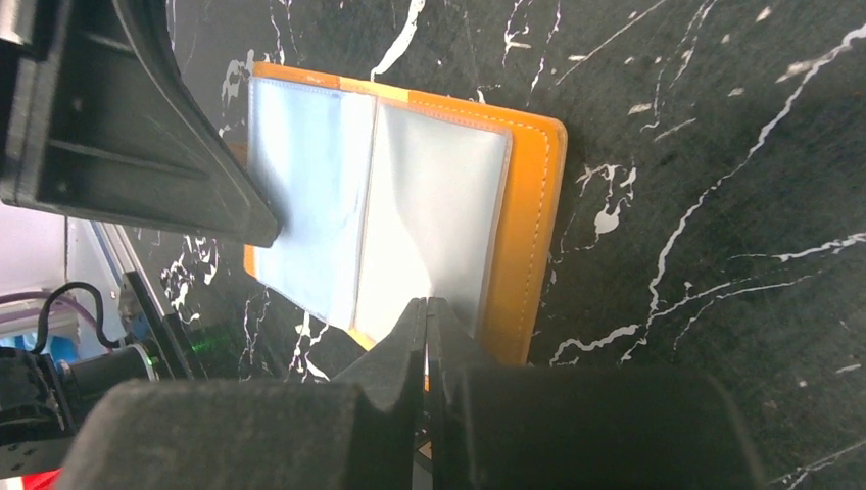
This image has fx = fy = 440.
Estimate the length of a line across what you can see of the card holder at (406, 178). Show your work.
Actual size ~ 9.5 cm
Edge pixels: (367, 338), (413, 91)
Apparent size = sqrt((413 - 367)**2 + (338 - 91)**2) = 251 px
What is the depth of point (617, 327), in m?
0.118
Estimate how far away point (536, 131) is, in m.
0.119
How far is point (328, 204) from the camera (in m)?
0.175
